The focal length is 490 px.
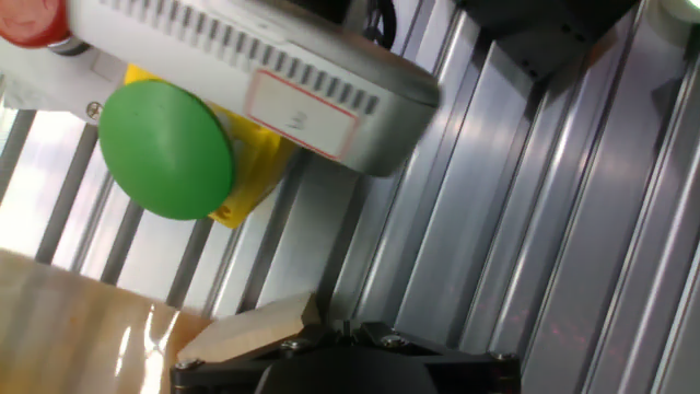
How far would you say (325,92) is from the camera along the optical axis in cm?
10.5

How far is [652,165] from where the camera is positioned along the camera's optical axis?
0.968ft

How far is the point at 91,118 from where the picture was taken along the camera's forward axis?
0.223 metres

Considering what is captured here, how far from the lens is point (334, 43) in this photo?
4.09 inches

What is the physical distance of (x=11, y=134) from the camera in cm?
28.9

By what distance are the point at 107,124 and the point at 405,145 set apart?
0.461 ft

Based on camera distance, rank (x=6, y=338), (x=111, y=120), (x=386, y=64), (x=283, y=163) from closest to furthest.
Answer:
(x=386, y=64) → (x=111, y=120) → (x=283, y=163) → (x=6, y=338)

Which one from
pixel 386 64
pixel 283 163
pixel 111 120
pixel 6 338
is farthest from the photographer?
pixel 6 338

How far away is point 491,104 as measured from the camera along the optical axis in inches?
11.63

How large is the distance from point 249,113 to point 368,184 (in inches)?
7.28

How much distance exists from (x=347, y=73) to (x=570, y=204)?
0.232 meters

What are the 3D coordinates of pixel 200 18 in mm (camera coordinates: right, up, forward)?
(-32, 36, 103)

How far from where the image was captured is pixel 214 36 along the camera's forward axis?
104mm

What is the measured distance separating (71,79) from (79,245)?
110 mm

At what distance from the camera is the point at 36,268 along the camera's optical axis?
11.22 inches

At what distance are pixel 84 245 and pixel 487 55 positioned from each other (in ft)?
0.857

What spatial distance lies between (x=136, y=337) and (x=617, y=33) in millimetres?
334

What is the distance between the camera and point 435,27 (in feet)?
0.976

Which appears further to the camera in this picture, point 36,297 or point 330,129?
point 36,297

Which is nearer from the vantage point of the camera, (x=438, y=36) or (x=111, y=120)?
(x=111, y=120)

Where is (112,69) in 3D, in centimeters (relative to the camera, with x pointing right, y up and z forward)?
(-10.7, 5.4, 22.0)

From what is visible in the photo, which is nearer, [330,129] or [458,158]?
[330,129]

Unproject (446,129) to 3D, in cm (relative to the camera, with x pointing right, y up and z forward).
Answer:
(5.6, 3.7, 29.4)
